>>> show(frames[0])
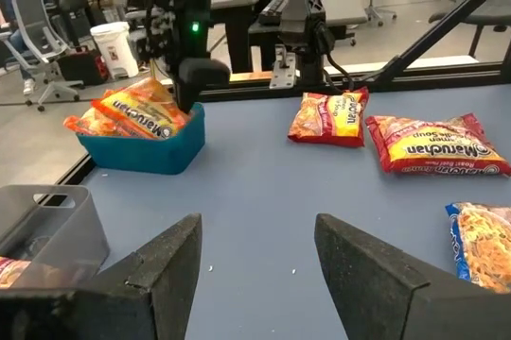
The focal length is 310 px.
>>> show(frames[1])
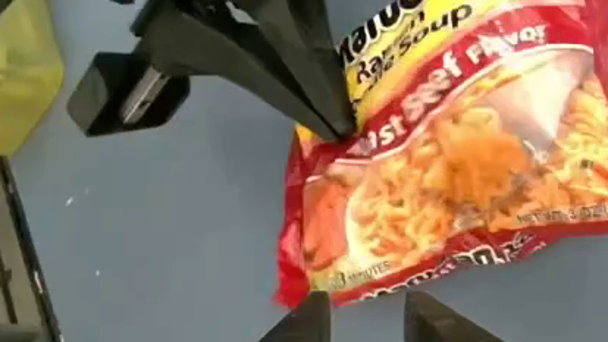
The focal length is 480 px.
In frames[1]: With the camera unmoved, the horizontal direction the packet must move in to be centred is left.
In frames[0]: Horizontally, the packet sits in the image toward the right.
